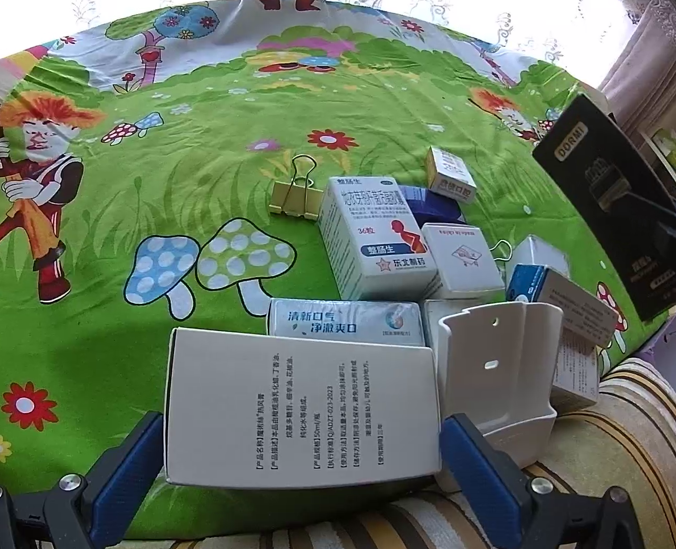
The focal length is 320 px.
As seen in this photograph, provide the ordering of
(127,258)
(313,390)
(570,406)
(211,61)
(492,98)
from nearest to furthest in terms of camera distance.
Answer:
(313,390) → (570,406) → (127,258) → (211,61) → (492,98)

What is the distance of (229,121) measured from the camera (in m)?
0.26

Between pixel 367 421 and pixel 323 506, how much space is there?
0.06 metres

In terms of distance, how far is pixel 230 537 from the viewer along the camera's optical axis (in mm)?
105

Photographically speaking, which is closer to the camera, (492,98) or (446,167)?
(446,167)

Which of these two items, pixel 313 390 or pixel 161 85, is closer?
pixel 313 390

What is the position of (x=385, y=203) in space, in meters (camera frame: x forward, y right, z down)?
(0.175, 0.026, -0.039)

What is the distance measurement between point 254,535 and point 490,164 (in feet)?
1.18

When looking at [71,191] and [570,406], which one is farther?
[71,191]

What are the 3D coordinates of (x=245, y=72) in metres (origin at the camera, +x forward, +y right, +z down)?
(0.329, -0.103, -0.252)

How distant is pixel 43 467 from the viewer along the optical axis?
0.09m

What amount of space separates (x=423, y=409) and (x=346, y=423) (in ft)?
0.10

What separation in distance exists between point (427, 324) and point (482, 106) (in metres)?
0.41

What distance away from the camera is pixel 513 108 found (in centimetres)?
43.5

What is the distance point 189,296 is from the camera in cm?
16.6

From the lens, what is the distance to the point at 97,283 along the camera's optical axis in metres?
0.16

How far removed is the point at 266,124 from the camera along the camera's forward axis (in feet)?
0.87

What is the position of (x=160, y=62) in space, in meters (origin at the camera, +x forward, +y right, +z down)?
(0.325, -0.226, -0.303)

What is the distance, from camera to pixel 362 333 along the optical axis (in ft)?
0.46

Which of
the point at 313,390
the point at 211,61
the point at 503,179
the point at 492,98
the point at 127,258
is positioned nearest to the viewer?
the point at 313,390

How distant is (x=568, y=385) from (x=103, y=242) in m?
0.30

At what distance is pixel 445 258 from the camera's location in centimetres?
16.3

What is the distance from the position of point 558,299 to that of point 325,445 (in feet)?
0.45
